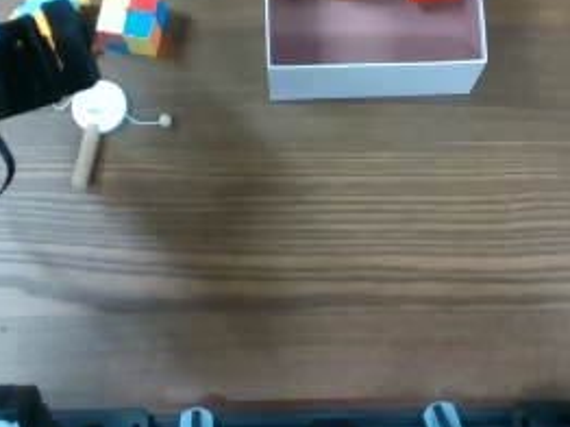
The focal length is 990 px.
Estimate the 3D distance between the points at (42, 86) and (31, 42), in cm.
3.2
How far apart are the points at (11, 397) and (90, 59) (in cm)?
24.3
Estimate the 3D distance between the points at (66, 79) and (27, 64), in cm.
3.3
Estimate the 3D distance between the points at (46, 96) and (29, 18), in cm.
5.6
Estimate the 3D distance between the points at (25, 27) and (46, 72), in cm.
3.5
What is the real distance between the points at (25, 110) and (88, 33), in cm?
9.1
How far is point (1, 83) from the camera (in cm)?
66.6
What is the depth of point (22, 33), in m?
0.684
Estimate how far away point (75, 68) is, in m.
0.709
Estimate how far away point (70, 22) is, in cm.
70.6
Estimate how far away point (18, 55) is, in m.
0.690
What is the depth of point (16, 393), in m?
0.704
